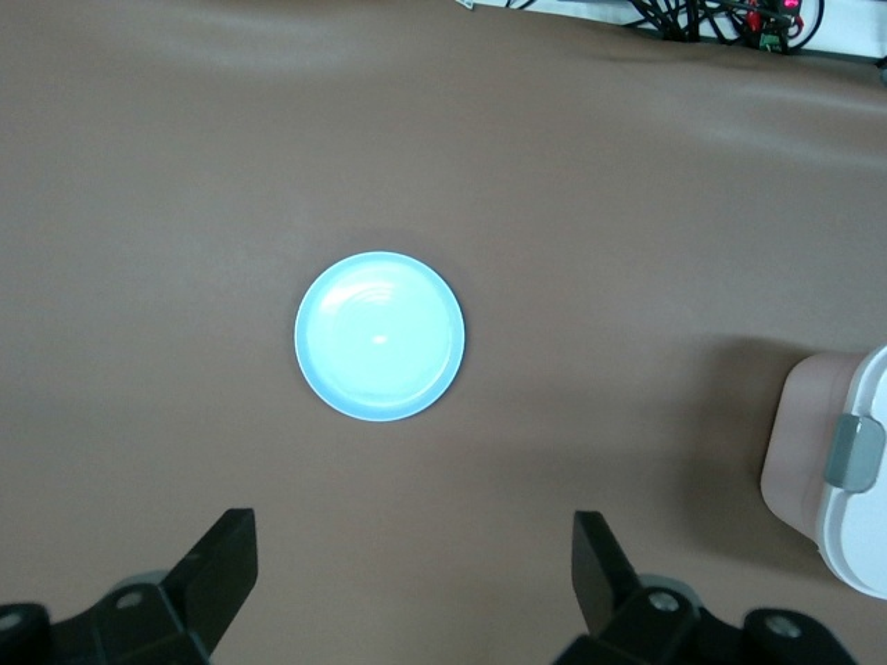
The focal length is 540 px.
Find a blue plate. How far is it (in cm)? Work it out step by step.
Position in the image: (380, 326)
Edges: (294, 336), (463, 336)
Apparent size = 463 - 294 = 169 px
Physical size ≈ 18.5 cm
Depth = focal length × physical size / apparent size = 540 × 18.5 / 169 = 59.1 cm
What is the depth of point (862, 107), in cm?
60.9
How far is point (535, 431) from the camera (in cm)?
61.0
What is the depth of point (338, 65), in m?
0.60
